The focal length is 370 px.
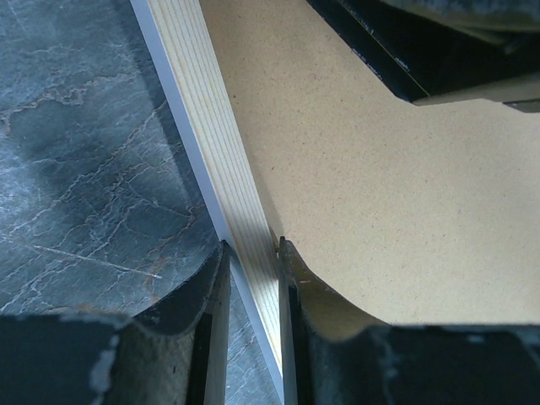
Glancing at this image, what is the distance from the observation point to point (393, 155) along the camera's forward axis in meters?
0.18

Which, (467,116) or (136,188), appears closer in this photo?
(136,188)

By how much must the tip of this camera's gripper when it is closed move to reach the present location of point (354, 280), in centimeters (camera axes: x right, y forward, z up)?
(5.0, 4.3, -2.2)

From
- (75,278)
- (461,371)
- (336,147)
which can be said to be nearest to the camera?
(461,371)

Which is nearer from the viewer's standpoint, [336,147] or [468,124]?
[336,147]

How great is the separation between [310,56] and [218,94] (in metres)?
0.05

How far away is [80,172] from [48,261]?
0.03 metres

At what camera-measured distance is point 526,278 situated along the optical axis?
274mm

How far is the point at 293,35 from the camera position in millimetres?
139

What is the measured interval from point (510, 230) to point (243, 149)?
209mm

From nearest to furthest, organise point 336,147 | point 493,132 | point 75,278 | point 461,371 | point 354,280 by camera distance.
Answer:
1. point 461,371
2. point 75,278
3. point 336,147
4. point 354,280
5. point 493,132

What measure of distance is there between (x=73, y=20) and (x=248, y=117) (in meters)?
0.07

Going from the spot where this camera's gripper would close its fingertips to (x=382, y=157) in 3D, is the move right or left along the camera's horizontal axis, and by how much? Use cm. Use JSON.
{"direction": "right", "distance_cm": 6.1}

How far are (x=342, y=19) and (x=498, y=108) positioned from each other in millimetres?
146

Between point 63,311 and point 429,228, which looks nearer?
point 63,311

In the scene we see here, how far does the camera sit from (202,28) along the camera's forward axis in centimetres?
11.3

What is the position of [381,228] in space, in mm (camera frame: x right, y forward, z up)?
(58, 191, -13)

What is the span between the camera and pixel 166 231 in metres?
0.14

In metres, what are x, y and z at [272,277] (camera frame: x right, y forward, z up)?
(0.001, 0.103, -0.021)

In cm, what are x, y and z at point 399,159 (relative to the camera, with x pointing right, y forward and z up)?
(6.4, 18.4, 2.2)

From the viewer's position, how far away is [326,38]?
14.6cm

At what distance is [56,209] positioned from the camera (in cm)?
12.1

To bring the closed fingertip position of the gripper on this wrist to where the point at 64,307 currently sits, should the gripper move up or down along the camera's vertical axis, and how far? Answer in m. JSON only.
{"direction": "down", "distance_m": 0.020}

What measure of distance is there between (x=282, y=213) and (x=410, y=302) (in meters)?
0.11

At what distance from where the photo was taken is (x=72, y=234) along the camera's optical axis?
0.413 feet

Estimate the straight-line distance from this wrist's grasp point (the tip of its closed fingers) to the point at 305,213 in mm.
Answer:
31

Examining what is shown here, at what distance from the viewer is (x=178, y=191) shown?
0.14 m
